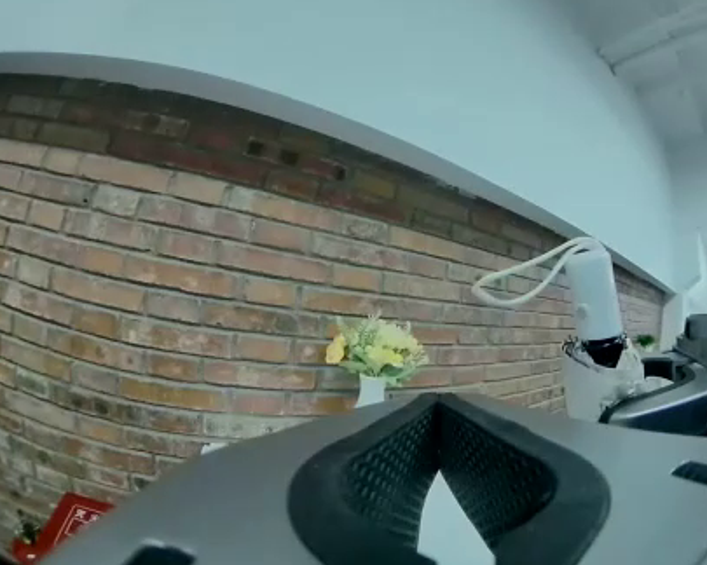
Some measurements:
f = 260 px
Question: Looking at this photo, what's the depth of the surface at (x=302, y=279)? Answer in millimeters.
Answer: approximately 573 millimeters

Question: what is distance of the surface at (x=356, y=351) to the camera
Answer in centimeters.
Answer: approximately 49.9 centimeters

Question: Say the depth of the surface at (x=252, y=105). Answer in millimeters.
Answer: approximately 466 millimeters

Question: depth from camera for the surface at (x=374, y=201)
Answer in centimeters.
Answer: approximately 61.3 centimeters

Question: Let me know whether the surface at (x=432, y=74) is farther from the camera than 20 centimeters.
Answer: yep

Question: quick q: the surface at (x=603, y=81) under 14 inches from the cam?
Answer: nope

